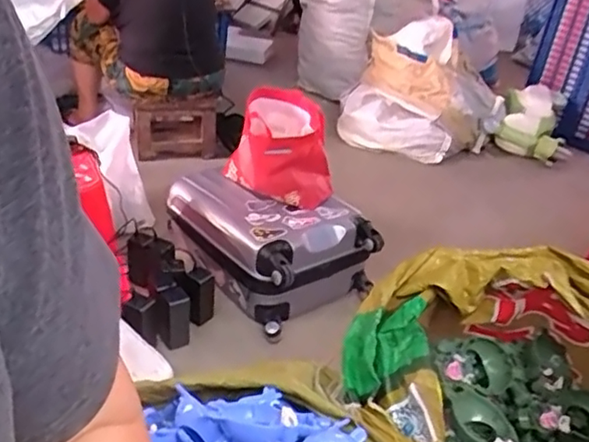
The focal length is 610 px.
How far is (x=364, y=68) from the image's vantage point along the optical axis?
2684 mm

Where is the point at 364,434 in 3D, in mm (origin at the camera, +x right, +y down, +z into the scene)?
(56, 171, 486)

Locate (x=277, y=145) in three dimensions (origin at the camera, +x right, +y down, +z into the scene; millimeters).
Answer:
(-39, -174, 1410)

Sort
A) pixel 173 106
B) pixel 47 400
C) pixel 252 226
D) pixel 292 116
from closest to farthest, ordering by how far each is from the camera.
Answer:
pixel 47 400
pixel 252 226
pixel 292 116
pixel 173 106

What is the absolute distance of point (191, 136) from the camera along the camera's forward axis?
236.0cm

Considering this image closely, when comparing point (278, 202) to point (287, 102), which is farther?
point (287, 102)

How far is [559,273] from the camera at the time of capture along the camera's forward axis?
605 mm

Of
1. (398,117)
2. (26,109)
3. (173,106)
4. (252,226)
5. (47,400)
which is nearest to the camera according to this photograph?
(26,109)

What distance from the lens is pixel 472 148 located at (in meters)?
2.673

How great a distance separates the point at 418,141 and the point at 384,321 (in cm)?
191.2

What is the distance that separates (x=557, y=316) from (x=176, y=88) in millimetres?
1609

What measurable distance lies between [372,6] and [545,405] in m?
2.445

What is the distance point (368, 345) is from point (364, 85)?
7.228 feet

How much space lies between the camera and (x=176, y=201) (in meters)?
1.581

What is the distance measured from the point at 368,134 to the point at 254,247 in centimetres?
130.0

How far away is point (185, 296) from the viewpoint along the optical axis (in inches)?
52.12

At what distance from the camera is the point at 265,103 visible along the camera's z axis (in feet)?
5.570

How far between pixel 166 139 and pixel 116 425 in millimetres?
2183

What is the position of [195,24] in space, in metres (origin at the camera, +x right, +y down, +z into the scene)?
(-0.317, -0.629, 1.947)

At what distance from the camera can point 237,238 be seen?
1.412m

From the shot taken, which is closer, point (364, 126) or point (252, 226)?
point (252, 226)

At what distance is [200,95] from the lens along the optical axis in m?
2.123

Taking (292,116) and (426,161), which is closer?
(292,116)
